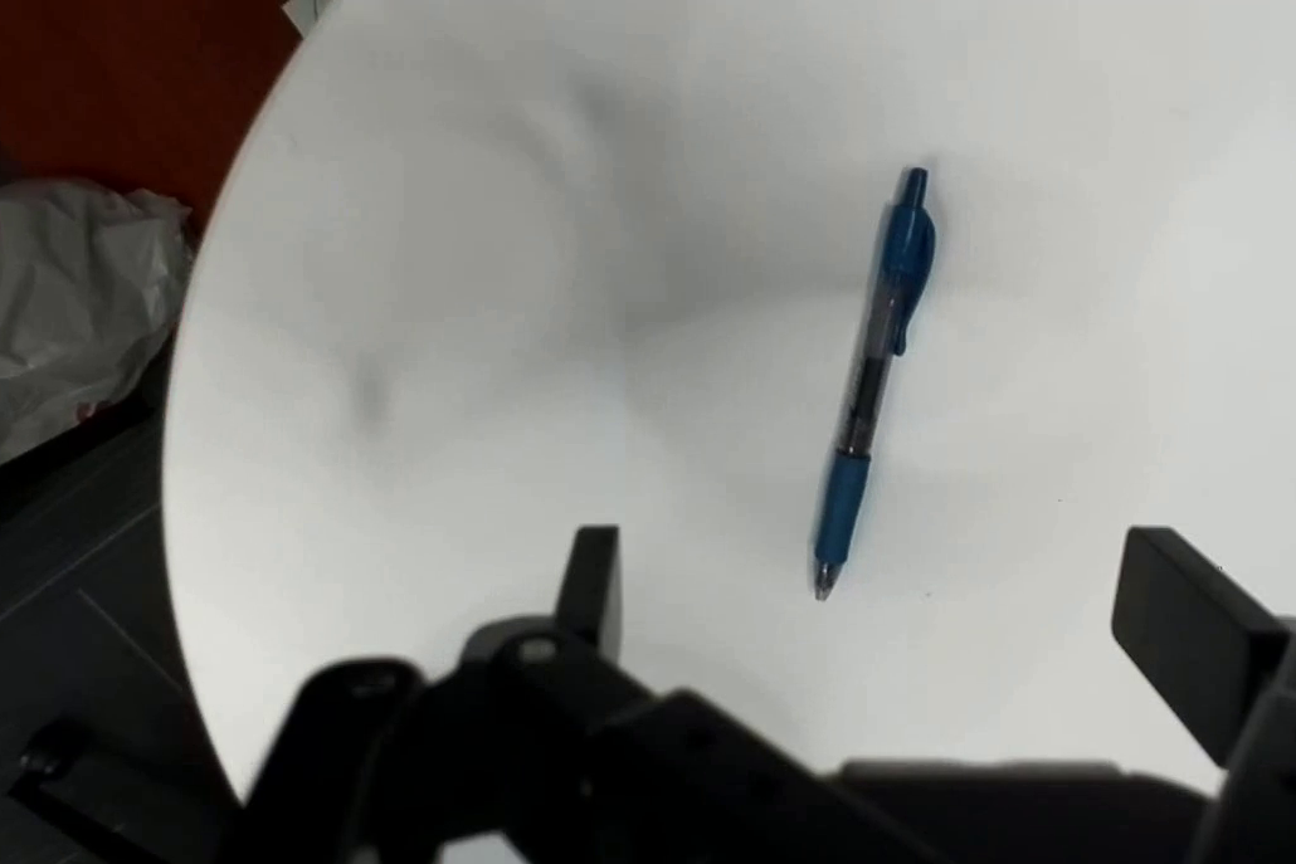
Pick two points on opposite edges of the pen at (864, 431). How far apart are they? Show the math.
Actual size ≈ 13.0 cm
Edges: (829, 591), (923, 168)
Size in the image = √((923 - 829)² + (591 - 168)²) = 433 px
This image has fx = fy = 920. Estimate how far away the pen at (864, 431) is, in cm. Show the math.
Distance = focal length · actual size / size in the image = 920 · 13.0 / 433 = 27.6 cm
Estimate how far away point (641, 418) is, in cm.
28.8
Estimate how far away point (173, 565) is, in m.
0.32
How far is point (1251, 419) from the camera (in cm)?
27.6
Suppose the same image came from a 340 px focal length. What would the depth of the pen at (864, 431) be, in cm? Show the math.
Distance = focal length · actual size / size in the image = 340 · 13.0 / 433 = 10.2 cm
